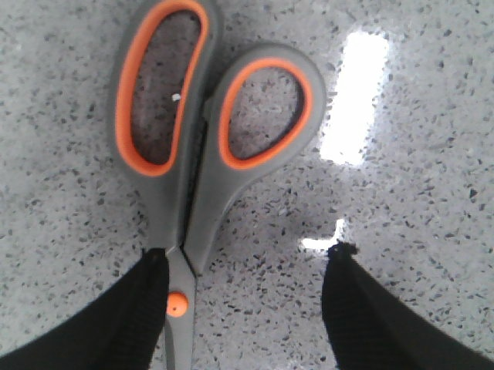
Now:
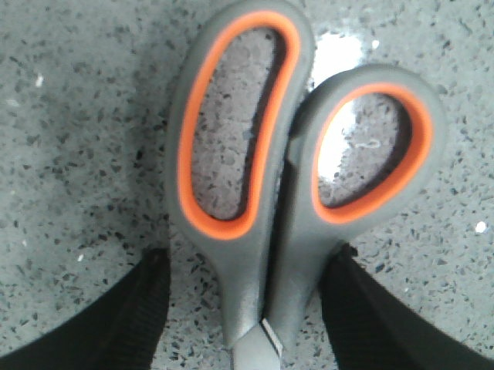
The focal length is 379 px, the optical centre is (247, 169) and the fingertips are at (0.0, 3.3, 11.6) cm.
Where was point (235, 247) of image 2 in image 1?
[160, 183]
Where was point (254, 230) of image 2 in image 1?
[174, 169]
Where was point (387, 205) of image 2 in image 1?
[278, 157]
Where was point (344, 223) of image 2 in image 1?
[245, 169]
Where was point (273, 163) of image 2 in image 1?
[189, 117]
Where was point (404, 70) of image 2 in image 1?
[297, 49]
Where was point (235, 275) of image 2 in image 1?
[160, 207]
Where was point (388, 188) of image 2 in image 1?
[281, 143]
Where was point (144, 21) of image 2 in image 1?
[98, 2]
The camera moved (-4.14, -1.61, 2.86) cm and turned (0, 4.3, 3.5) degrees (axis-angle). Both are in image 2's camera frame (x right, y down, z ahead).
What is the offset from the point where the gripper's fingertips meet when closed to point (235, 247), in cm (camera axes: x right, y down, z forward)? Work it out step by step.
Same point in image 1: (160, 183)
Lens distortion: small
Without the rotation = (160, 183) rotated by (0, -4.3, -3.5) degrees = (131, 190)
Disparity in x = 131 − 235 = -104 px
Pixels from centre = 131 − 247 = -116 px
Depth = (focal length × move right − pixels from centre × move ahead) / disparity = (379 × (-4.14) − (-116) × 2.86) / (-104) = (-1569.06 − (-331.76)) / (-104) = -1237.3 / (-104) = 11.9 cm
Right of the camera = (x − centre x) × depth / focal length = (235 − 247) × 11.9 / 379 = -0.4 cm
Down from the camera = (y − centre y) × depth / focal length = (247 − 169) × 11.9 / 379 = 2.4 cm
From the fingertips = (right, down, depth) − fingertips = (-0.4, 2.4, 11.9) − (0.0, 3.3, 11.6) = (-0.4, -0.9, 0.3) cm
If I closed now, would that point be between the fingertips? maybe
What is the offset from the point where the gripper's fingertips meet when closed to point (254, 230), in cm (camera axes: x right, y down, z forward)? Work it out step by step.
Same point in image 1: (174, 169)
Lens distortion: small
Without the rotation = (174, 169) rotated by (0, -4.3, -3.5) degrees = (144, 174)
Disparity in x = 144 − 254 = -110 px
Pixels from centre = 144 − 247 = -103 px
Depth = (focal length × move right − pixels from centre × move ahead) / disparity = (379 × (-4.14) − (-103) × 2.86) / (-110) = (-1569.06 − (-294.58)) / (-110) = -1274.48 / (-110) = 11.6 cm
Right of the camera = (x − centre x) × depth / focal length = (254 − 247) × 11.6 / 379 = 0.2 cm
Down from the camera = (y − centre y) × depth / focal length = (230 − 169) × 11.6 / 379 = 1.9 cm
From the fingertips = (right, down, depth) − fingertips = (0.2, 1.9, 11.6) − (0.0, 3.3, 11.6) = (0.2, -1.4, 0.0) cm
If I closed now, would that point be between the fingertips? maybe
